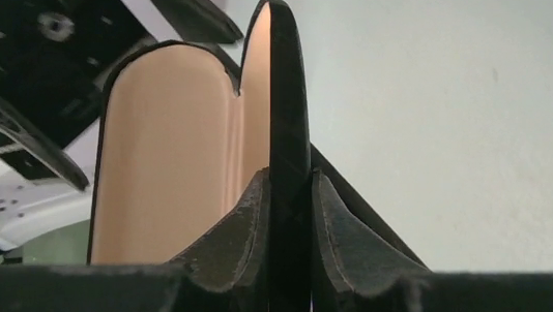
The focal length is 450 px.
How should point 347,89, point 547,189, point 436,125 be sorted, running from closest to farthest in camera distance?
point 547,189 → point 436,125 → point 347,89

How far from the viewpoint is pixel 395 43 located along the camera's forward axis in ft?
1.309

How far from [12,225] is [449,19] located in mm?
487

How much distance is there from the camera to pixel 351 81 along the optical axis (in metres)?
0.455

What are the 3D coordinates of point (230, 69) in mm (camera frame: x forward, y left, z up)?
(204, 21, 40)

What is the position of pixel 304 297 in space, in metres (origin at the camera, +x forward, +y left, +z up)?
(0.114, -0.007, -0.035)

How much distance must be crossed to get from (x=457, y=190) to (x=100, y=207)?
270mm

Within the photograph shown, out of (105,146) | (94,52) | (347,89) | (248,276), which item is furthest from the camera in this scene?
(347,89)

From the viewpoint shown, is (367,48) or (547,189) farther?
(367,48)

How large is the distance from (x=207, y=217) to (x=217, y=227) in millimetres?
92

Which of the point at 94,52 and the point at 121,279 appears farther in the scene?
the point at 94,52

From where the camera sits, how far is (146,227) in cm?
18.7

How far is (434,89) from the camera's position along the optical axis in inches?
14.29

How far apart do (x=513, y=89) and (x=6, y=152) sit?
1.026 feet

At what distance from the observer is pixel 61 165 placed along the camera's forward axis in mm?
190

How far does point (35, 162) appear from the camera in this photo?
22.7 cm

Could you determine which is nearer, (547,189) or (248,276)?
(248,276)

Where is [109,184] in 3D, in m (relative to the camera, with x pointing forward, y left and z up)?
(0.191, 0.070, -0.012)

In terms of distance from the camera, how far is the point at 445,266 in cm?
36.5

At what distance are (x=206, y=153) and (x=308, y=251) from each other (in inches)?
3.42

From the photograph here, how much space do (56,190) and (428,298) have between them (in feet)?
1.778

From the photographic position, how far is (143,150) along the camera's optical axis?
193 millimetres

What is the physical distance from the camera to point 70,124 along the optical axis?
249 millimetres
